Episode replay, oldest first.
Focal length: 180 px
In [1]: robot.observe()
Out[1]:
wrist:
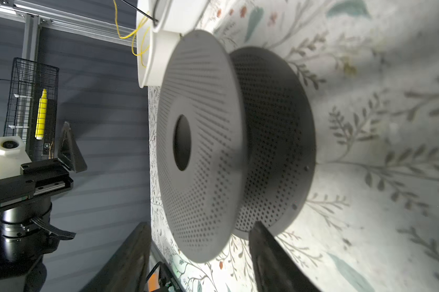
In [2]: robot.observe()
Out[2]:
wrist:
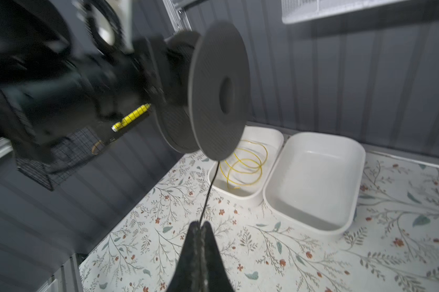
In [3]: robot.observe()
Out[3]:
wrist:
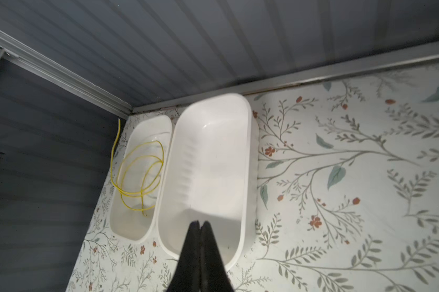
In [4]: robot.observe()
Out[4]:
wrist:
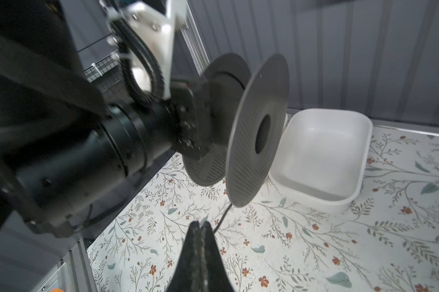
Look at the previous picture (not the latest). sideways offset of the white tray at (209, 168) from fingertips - Right by 2 centimetres
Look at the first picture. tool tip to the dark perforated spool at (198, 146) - 6 centimetres
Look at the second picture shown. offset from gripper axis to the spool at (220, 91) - Right by 3 centimetres, then up by 2 centimetres
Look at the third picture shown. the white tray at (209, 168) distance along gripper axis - 22 centimetres
